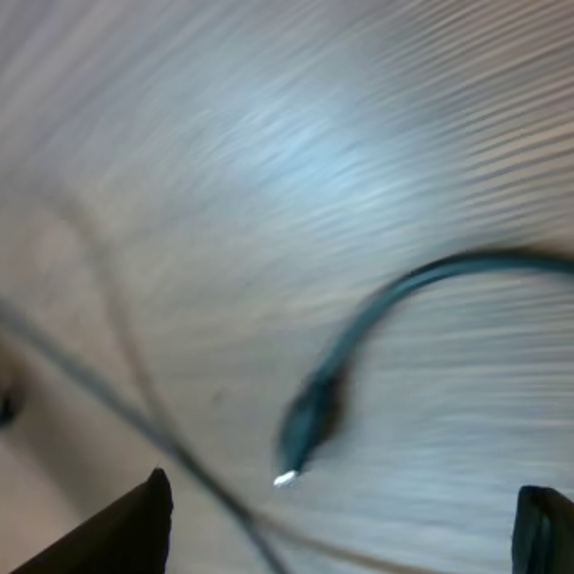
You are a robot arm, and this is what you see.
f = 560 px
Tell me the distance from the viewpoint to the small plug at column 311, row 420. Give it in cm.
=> Around 21.5 cm.
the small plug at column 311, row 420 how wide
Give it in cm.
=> Around 1.6 cm across.
